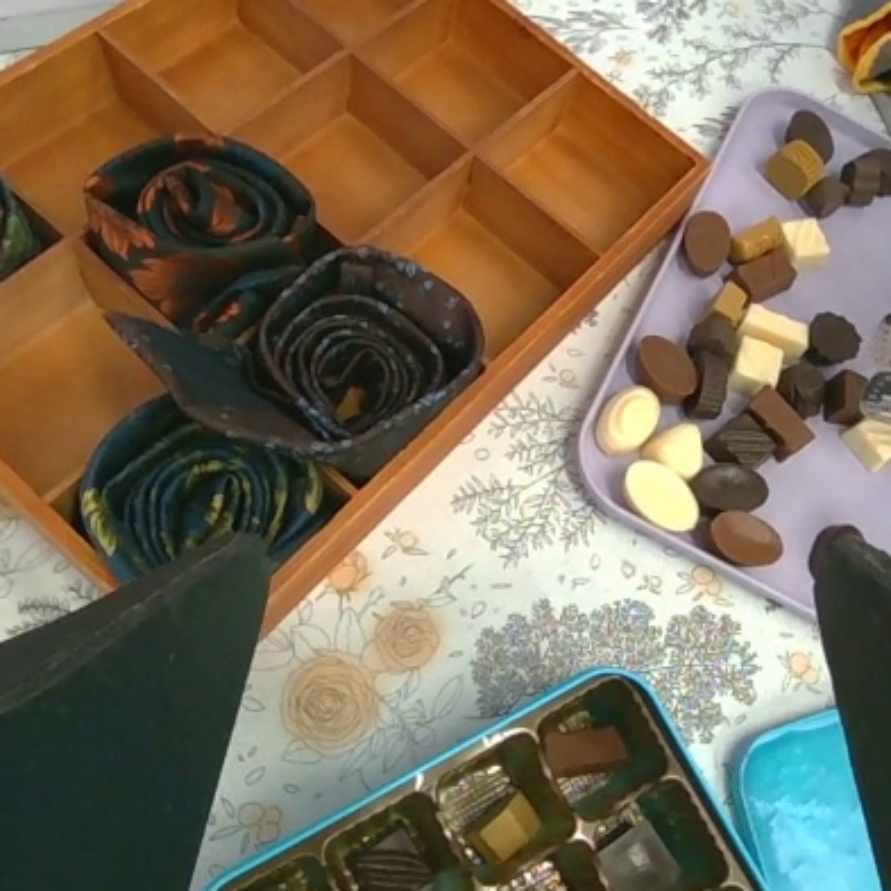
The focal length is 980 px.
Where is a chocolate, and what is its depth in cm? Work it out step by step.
Position in the image: (660, 361)
Edge pixels: (635, 345), (694, 391)
Size in the image = √((694 - 635)² + (391 - 345)²) = 75 px
True size ≈ 3.7 cm
Depth = focal length × true size / size in the image = 980 × 3.7 / 75 = 48.3 cm
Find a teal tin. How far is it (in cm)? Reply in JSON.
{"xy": [393, 883], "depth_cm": 35.1}
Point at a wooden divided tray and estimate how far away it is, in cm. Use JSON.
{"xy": [327, 48], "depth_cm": 49.3}
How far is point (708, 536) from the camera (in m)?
0.46
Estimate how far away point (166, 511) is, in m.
0.38
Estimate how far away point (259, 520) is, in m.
0.38
